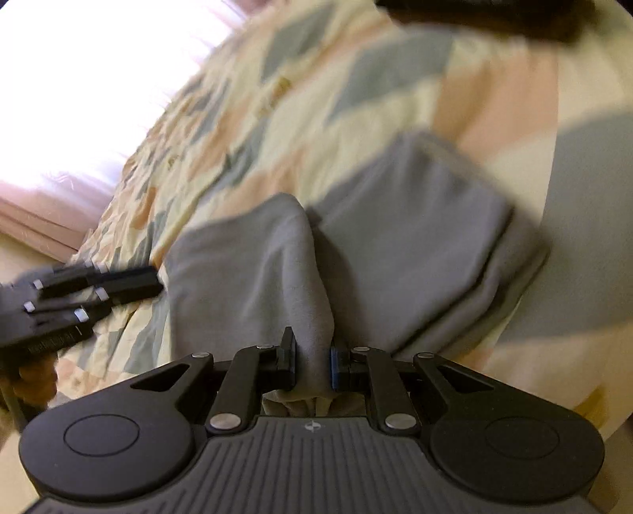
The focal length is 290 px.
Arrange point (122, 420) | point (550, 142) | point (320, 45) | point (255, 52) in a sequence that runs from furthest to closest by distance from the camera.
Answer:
1. point (255, 52)
2. point (320, 45)
3. point (550, 142)
4. point (122, 420)

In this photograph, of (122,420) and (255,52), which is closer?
(122,420)

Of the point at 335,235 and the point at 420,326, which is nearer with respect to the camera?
the point at 420,326

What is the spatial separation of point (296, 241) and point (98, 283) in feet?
0.559

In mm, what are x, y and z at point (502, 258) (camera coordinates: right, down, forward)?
(92, -5, 124)

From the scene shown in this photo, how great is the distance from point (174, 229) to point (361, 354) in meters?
0.459

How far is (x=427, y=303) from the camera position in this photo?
14.4cm

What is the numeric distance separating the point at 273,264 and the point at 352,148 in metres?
0.154

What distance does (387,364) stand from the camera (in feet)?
0.281

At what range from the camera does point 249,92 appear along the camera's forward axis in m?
0.466

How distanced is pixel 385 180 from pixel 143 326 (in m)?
0.434

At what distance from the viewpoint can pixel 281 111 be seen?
374 mm

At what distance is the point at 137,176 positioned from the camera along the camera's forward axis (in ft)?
2.950

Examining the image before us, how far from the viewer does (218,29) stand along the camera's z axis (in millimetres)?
1283

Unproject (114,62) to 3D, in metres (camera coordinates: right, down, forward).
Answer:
(-1.174, -1.209, 1.099)

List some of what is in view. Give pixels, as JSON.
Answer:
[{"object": "grey garment", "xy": [285, 269]}, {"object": "bright curtained window", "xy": [79, 79]}]

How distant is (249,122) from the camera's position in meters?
0.441

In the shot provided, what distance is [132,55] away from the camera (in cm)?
113.6
